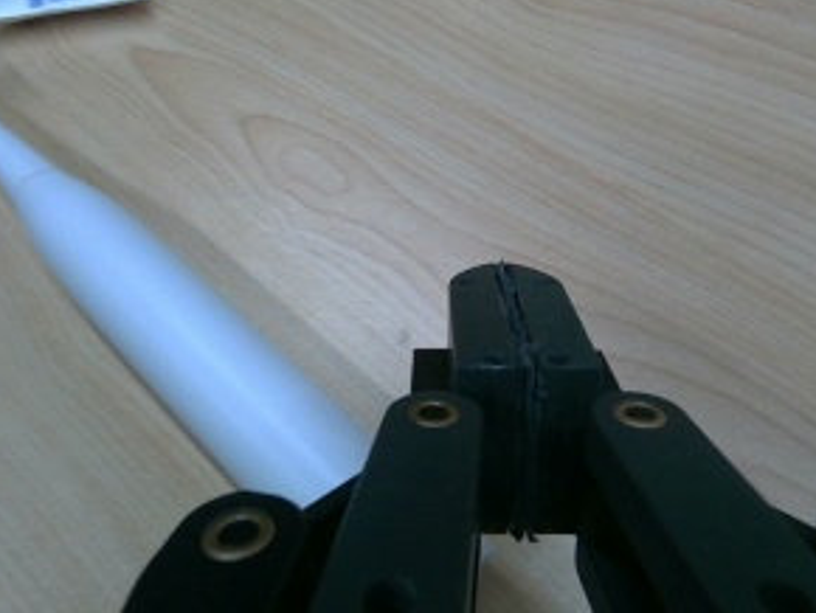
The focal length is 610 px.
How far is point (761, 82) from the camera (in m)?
0.180
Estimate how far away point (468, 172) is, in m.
0.173
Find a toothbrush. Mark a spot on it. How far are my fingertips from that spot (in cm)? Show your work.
Where the fingertips would meet: at (497, 310), depth ≈ 11.2 cm
Toothbrush: at (139, 319), depth ≈ 14.4 cm
Ahead = object depth - fingertip depth = 14.4 - 11.2 = 3.2 cm
Right of the fingertips ≈ -8.2 cm
Down from the fingertips ≈ 0.4 cm
Total distance = √(ahead² + right² + down²) = √(3.2² + (-8.2)² + 0.4²) = 8.8 cm
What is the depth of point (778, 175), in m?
0.165
